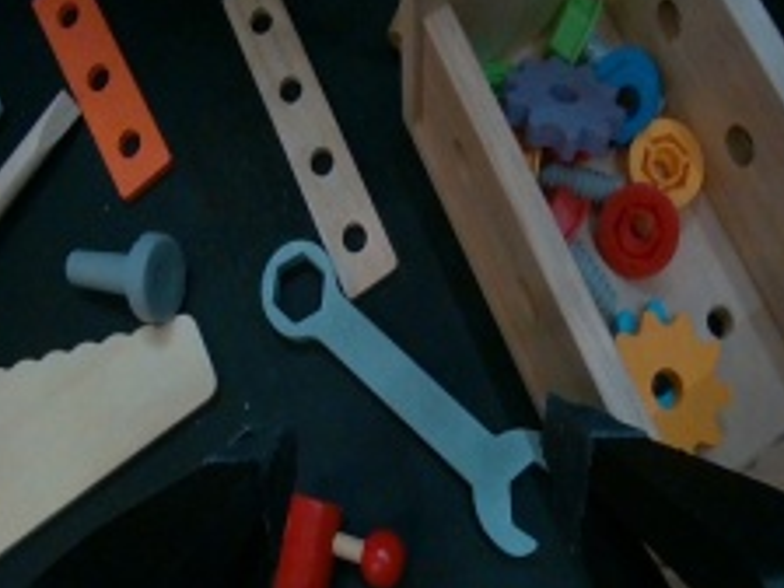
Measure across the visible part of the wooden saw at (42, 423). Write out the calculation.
Actual size ≈ 6.2 cm
Opposite edges: (4, 372), (88, 484)
Size in the image = √((88 - 4)² + (484 - 372)²) = 140 px
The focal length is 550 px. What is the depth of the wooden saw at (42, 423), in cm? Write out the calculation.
Depth = focal length · actual size / size in the image = 550 · 6.2 / 140 = 24.4 cm
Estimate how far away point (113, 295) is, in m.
0.27
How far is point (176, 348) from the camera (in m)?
0.26
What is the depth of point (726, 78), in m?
0.22
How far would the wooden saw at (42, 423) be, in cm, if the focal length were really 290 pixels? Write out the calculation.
Depth = focal length · actual size / size in the image = 290 · 6.2 / 140 = 12.8 cm
